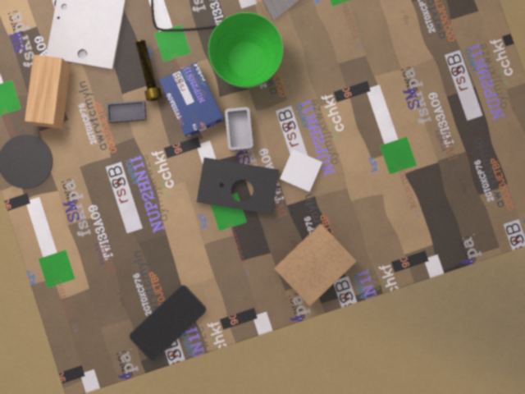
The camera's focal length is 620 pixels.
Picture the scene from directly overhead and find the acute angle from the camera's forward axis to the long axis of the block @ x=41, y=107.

7 degrees

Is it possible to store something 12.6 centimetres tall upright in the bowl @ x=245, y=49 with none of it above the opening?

No

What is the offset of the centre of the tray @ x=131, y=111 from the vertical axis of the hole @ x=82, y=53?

13.7 centimetres

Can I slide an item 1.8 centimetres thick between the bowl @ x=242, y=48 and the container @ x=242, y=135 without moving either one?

Yes

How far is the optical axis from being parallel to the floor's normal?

2 degrees

